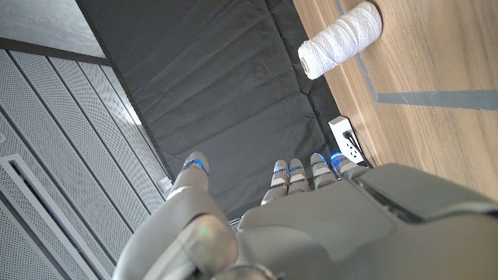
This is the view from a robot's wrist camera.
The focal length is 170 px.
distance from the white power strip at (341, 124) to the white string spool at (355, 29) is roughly 35.3 cm
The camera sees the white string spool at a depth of 22.5 cm.
